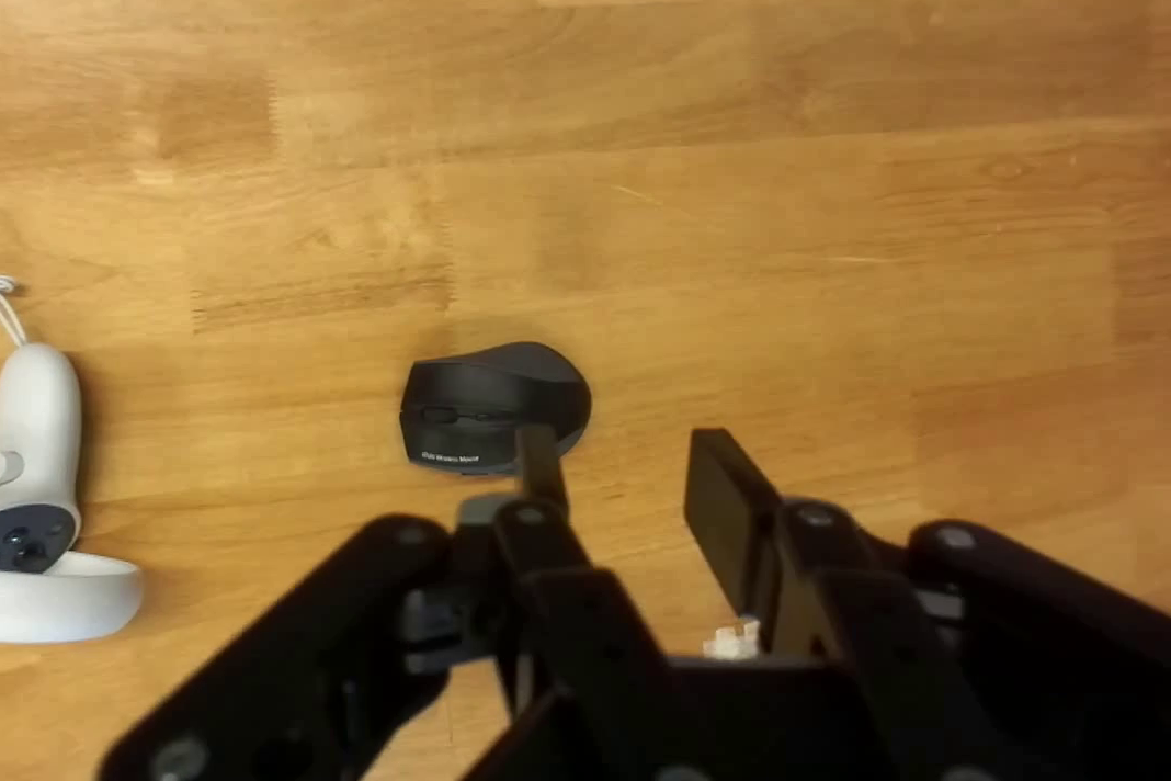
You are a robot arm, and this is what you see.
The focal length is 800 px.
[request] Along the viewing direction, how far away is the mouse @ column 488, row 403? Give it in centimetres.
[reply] It's roughly 40.3 cm from the lens.
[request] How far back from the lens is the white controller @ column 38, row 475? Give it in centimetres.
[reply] 36.8 cm from the camera.
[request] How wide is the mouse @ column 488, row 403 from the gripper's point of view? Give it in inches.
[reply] About 2.6 in.
